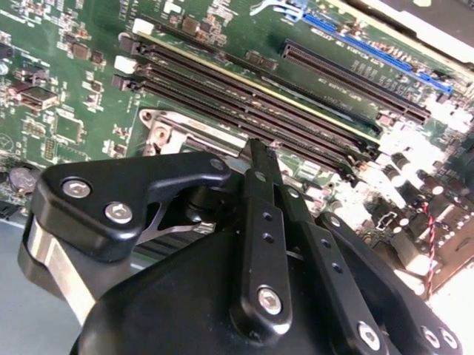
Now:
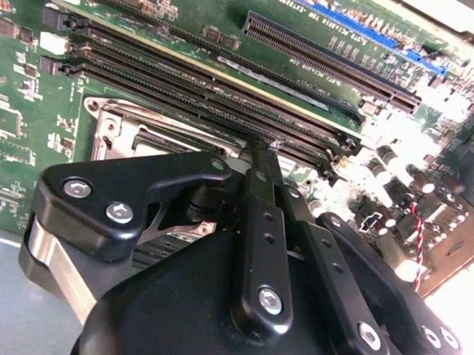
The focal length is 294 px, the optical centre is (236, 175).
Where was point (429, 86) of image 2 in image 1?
[437, 101]
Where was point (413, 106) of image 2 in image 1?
[424, 119]
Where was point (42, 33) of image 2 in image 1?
[117, 56]
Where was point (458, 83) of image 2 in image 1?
[461, 99]
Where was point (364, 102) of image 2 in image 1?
[381, 115]
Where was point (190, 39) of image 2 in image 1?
[236, 61]
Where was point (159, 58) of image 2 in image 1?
[208, 77]
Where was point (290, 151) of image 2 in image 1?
[316, 157]
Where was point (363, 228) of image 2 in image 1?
[379, 226]
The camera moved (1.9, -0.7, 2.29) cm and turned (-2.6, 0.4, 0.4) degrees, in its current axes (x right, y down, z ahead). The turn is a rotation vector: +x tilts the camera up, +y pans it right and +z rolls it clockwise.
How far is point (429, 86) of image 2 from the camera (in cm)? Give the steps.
Match in image 1: (437, 101)
Lens distortion: small
With the camera's turn undone = (437, 101) rotated by (2.6, -0.4, -0.4) degrees = (436, 86)
Parallax in x = 436 - 429 = 7 px, too small to triangulate
Depth ~ 14.2 cm
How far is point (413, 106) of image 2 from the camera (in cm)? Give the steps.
Match in image 1: (424, 119)
Lens distortion: small
With the camera's turn undone = (424, 119) rotated by (2.6, -0.4, -0.4) degrees = (423, 104)
Parallax in x = 423 - 413 = 10 px
Pixels from centre = 423 - 236 = 187 px
Depth = (focal length * move right - pixels from centre * move ahead) / parallax = (294 * 1.9 - 187 * 2.29) / 10 = (558.6 - 428.23) / 10 = 130.37 / 10 = 13.0 cm
